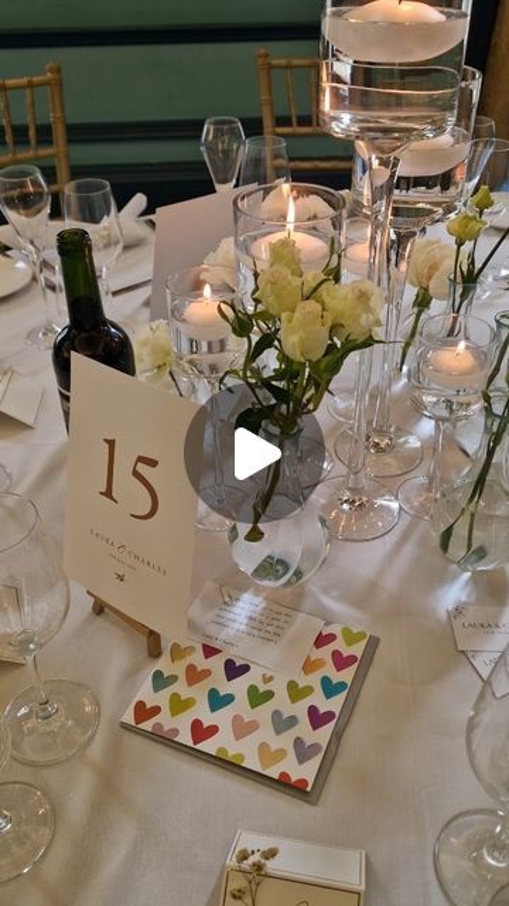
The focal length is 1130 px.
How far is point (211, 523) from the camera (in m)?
1.11
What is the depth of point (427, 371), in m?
1.03
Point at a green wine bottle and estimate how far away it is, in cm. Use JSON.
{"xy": [85, 317], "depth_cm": 105.3}
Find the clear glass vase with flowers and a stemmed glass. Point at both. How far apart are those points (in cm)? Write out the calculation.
Clear glass vase with flowers: pixel (290, 394), depth ≈ 90.7 cm
Stemmed glass: pixel (205, 361), depth ≈ 103.1 cm
Difference across the image ≈ 8.2 cm
Depth difference = 103.1 − 90.7 = 12.4 cm
Total distance = √(difference across the image² + depth difference²) = √(8.2² + 12.4²) = 14.9 cm
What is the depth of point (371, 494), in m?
1.14
